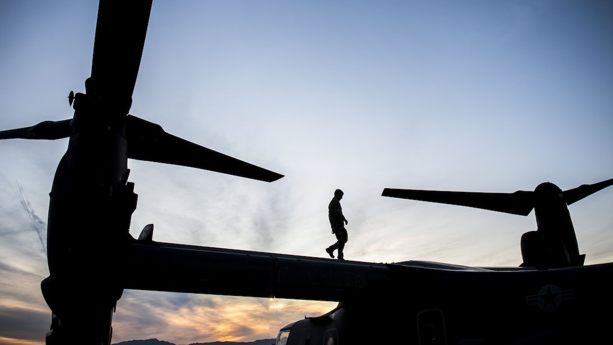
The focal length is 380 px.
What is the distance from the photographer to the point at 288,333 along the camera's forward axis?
40.5 ft

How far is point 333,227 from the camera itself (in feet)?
34.5

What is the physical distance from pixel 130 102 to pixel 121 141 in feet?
2.19

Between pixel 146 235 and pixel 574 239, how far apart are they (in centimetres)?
930

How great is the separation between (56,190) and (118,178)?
82 cm

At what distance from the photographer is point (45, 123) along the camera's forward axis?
6.95 m

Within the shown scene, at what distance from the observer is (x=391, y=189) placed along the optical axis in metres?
9.71

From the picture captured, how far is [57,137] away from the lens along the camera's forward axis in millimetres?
6844

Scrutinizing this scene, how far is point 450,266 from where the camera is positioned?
324 inches

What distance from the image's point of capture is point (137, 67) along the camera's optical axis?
4993 millimetres

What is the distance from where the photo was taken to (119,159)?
587 centimetres

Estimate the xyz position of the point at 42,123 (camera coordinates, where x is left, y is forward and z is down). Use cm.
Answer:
(493, 699, -92)

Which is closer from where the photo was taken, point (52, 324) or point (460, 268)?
point (52, 324)

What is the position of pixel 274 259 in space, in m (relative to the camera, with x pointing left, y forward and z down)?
(0.61, 7.08, 1.65)

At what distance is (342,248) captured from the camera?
402 inches

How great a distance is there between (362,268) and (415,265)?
1325mm

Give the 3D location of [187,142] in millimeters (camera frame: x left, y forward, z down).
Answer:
(2462, 7754, -610)

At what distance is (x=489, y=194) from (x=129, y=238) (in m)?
8.53

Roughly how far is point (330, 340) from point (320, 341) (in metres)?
0.46
